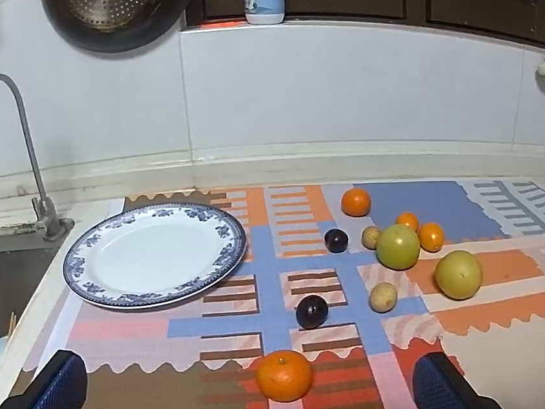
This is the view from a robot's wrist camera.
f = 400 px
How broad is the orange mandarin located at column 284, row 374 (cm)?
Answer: 4.3 cm
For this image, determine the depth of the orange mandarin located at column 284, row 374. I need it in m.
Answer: 0.276 m
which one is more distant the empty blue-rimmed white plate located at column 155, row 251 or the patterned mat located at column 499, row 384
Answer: the empty blue-rimmed white plate
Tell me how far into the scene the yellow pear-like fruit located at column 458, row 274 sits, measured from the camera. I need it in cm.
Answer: 35.0 cm
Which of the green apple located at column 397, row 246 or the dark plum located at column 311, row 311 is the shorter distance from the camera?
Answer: the dark plum
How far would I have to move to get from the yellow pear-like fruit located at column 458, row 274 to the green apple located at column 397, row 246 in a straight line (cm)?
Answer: 7.4 cm
